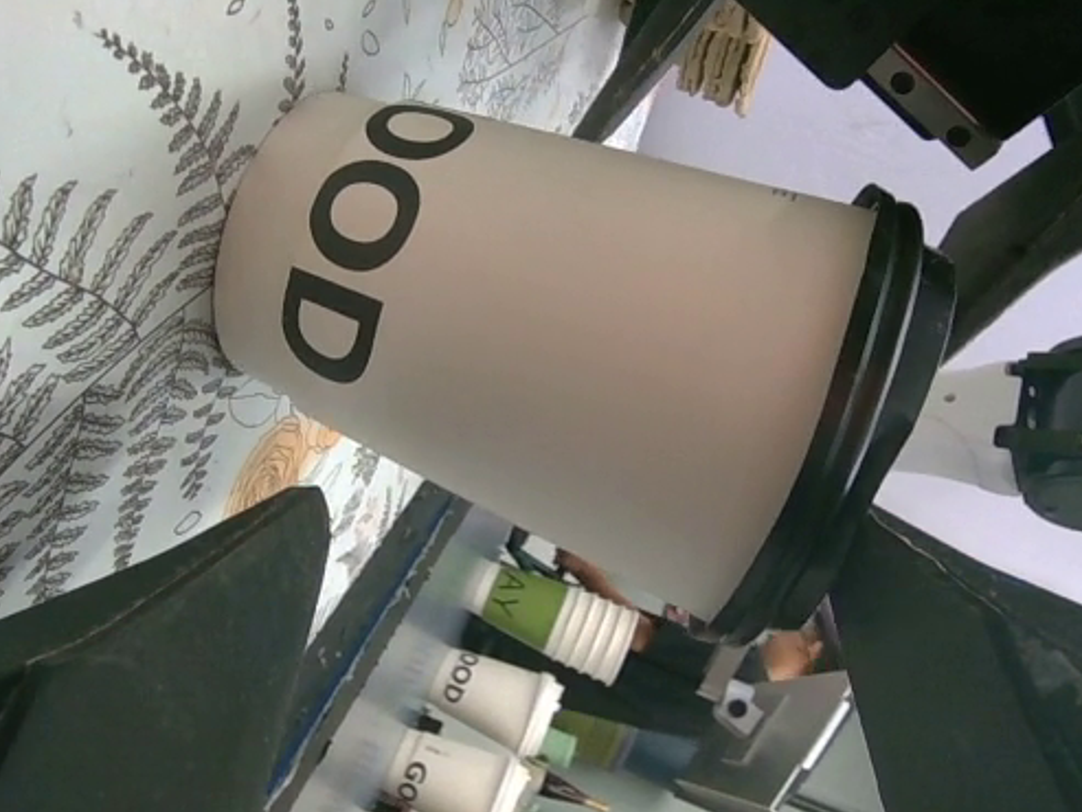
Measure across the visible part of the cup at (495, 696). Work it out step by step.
Physical size ≈ 7.3 cm
Opposite edges: (479, 730), (511, 665)
Size in pixels = √((511 - 479)² + (730 - 665)²) = 72 px
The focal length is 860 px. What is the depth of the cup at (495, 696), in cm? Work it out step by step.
Distance from the camera = focal length · physical size / size in pixels = 860 · 7.3 / 72 = 87.2 cm
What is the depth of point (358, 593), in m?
0.38
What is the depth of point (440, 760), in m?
0.82
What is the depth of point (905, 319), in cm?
11.9
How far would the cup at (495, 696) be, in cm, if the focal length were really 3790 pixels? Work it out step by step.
Distance from the camera = focal length · physical size / size in pixels = 3790 · 7.3 / 72 = 384.3 cm
